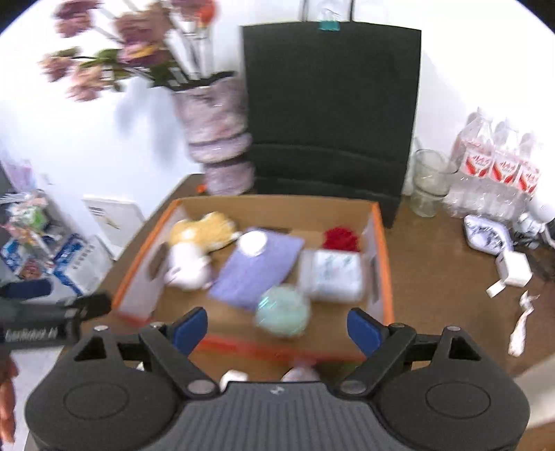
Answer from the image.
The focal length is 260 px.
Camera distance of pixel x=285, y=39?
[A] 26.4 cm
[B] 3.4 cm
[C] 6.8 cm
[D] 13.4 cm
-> A
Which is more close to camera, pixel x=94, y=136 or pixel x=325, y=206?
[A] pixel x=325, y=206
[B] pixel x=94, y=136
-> A
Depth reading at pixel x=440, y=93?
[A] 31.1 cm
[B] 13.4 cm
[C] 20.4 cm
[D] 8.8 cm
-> A
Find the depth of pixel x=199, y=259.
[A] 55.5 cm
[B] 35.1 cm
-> B
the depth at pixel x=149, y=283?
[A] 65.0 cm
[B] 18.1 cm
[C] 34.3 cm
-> C
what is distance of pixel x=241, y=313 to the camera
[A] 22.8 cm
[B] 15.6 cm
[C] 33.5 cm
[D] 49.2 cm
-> C
